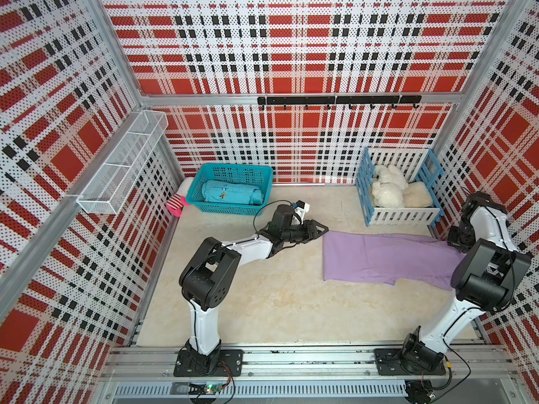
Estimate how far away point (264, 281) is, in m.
0.923
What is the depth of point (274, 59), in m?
0.826
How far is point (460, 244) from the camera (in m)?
0.799
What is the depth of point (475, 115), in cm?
88.8
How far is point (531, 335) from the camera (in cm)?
68.8
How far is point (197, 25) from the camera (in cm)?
75.0
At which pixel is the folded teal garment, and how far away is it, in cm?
(236, 192), 109.4 cm
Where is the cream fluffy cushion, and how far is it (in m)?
(416, 195), 1.076 m
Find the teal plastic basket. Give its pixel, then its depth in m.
(236, 189), 1.097 m
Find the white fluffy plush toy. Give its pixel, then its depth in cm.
(390, 183), 101.8 cm
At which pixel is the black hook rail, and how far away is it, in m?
(394, 100), 0.904 m
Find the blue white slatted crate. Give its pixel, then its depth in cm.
(422, 165), 115.2 cm
